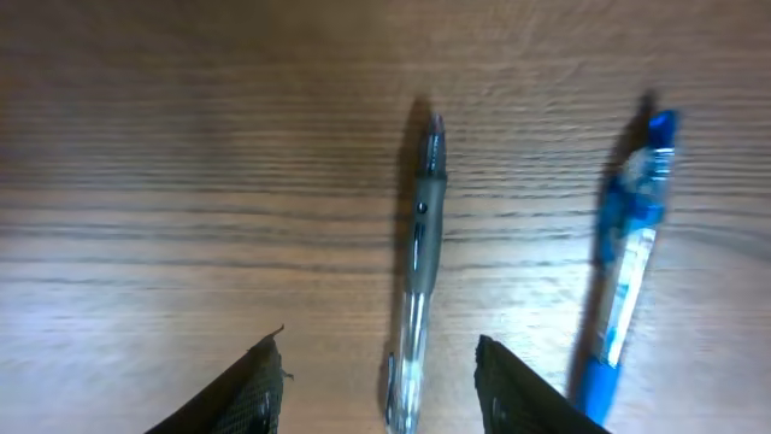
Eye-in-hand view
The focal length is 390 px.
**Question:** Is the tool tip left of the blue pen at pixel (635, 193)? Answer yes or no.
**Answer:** yes

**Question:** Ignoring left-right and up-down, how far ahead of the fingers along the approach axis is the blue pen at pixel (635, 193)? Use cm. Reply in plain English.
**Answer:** Along the tool axis, the blue pen at pixel (635, 193) sits beyond the tool tip by 4.4 centimeters.

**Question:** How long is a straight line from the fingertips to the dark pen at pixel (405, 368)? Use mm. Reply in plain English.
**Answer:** The gap between the jaw tips and the dark pen at pixel (405, 368) is about 64 millimeters.

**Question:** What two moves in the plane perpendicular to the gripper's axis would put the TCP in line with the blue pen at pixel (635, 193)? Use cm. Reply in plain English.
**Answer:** In the gripper's frame, pointing the fingers straight at the blue pen at pixel (635, 193) calls for a shift of 8.1 centimeters to the right and 2.6 centimeters up.

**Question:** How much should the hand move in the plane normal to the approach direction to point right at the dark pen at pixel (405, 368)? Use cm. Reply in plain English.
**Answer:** The in-plane displacement from the gripper axis to the dark pen at pixel (405, 368) amounts to 0.9 centimeters to the right and 4.7 centimeters down.

